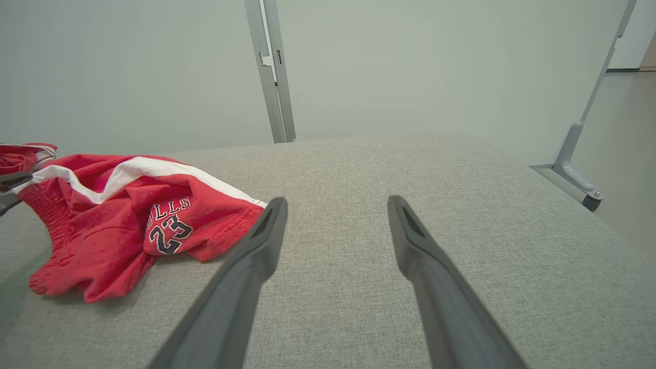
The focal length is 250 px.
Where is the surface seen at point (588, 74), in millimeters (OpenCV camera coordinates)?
(827, -348, 748)

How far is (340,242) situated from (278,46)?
2.072ft

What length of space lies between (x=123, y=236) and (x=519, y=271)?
0.350m

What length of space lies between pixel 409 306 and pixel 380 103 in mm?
684

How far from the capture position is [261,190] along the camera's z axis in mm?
332

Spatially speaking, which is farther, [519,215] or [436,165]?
[436,165]

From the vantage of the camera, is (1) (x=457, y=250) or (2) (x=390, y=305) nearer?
(2) (x=390, y=305)

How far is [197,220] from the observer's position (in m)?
0.229

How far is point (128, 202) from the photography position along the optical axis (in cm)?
23.2

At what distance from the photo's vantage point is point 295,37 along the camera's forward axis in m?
0.674

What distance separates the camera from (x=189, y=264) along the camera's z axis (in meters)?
0.237

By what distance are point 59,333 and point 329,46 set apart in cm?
74.1

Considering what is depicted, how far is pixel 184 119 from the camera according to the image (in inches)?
29.96

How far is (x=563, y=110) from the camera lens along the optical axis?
2.658ft

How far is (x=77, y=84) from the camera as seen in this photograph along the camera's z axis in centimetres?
68.4

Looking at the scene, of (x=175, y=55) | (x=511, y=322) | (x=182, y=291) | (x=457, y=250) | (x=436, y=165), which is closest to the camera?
(x=511, y=322)

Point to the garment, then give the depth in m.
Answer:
[128, 215], 0.225 m

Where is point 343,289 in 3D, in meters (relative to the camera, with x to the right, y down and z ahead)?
(0.014, 0.089, 0.211)
